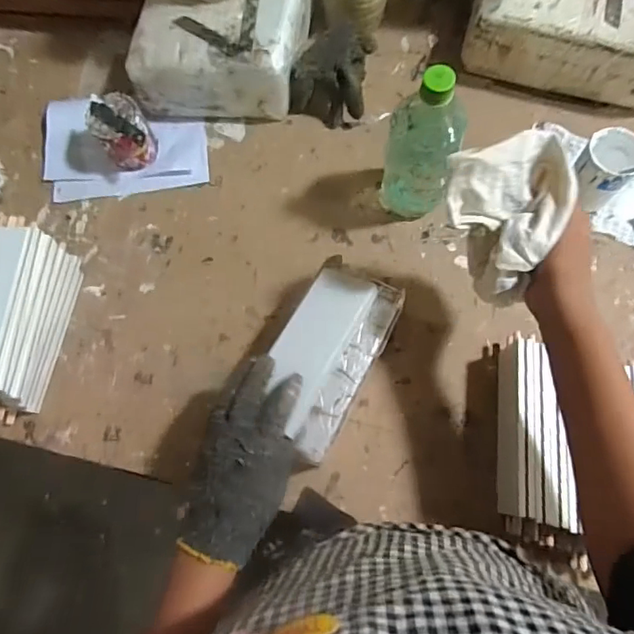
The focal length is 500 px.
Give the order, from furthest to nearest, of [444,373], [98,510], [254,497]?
[98,510] → [444,373] → [254,497]

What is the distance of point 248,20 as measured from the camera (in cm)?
61.8

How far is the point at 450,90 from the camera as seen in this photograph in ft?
1.52

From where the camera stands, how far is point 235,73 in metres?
0.61

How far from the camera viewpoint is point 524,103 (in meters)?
0.69

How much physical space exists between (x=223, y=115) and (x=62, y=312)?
326 mm

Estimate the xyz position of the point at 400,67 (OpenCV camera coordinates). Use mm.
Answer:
(119, -355, 710)

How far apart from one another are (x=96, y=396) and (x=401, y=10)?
69.5cm

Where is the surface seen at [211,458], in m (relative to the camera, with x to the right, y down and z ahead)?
(-0.091, 0.121, 0.428)

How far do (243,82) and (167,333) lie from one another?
326 millimetres

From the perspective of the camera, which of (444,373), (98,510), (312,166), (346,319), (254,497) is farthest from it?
(98,510)

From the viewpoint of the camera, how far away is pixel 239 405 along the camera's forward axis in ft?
1.46

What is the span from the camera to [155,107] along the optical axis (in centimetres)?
66.4

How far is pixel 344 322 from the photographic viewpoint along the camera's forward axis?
502 mm

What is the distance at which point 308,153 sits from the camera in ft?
2.21

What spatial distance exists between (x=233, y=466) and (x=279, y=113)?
0.47 meters

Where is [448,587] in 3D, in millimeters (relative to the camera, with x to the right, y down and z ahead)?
(70, 144, 266)

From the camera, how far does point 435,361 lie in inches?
22.99

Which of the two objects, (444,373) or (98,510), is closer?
(444,373)

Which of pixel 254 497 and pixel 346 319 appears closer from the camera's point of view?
pixel 254 497

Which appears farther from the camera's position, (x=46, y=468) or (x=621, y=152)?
(x=46, y=468)

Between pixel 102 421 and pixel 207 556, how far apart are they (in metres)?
0.23

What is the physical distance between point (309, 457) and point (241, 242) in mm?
286
